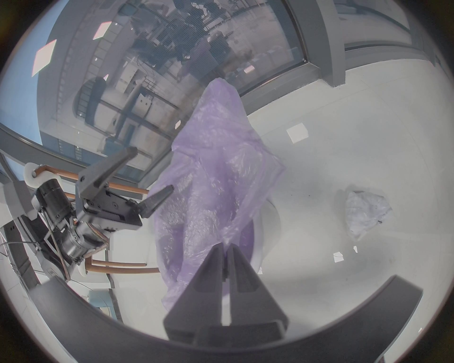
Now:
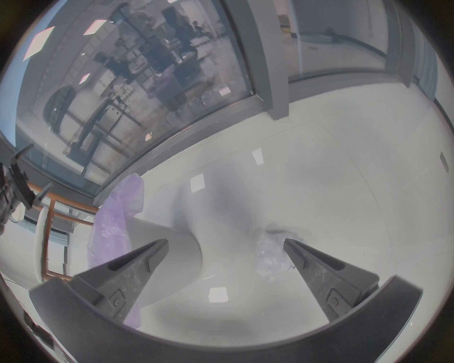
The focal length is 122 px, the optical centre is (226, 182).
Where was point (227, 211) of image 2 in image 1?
[305, 175]
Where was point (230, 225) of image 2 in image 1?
[311, 188]
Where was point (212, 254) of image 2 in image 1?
[293, 220]
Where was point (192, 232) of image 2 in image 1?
[268, 199]
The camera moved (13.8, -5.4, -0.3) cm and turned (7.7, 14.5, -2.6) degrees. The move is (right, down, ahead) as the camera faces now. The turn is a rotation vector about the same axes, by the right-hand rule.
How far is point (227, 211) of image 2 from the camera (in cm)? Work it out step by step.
In image 1: (305, 175)
Lens distortion: too large to triangulate
Estimated depth ≈ 35.6 cm
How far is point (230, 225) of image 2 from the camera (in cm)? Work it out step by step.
In image 1: (311, 188)
Lens distortion: too large to triangulate
Estimated depth ≈ 33.5 cm
